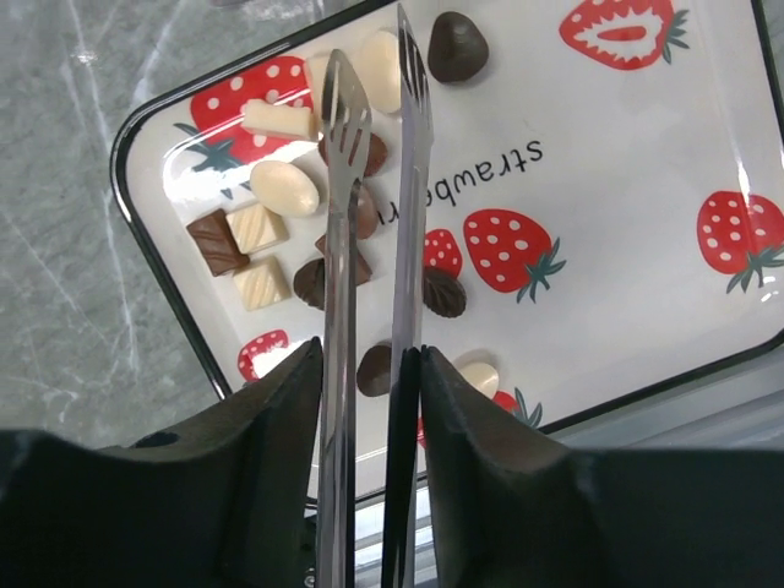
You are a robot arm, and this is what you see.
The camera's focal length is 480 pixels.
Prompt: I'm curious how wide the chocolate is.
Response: 0.027m.

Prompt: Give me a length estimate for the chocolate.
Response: 0.039m.

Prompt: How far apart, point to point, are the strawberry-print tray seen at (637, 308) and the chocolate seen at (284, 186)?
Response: 0.221m.

